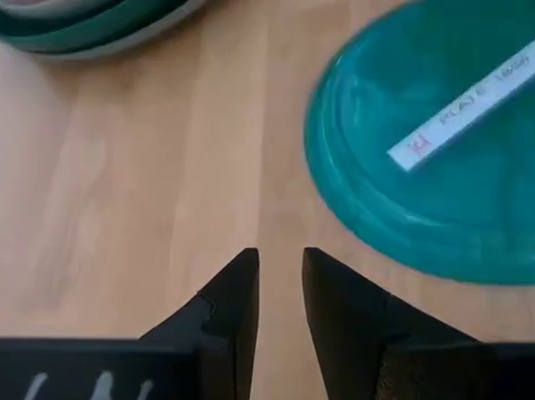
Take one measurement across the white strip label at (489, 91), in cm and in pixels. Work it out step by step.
True size ~ 1.5 cm
Edge pixels: (481, 80), (498, 104)
Size in the image = sqrt((498 - 481)**2 + (104 - 80)**2) = 29 px
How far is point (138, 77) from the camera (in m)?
0.269
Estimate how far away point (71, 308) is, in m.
0.209
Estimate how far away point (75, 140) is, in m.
0.264
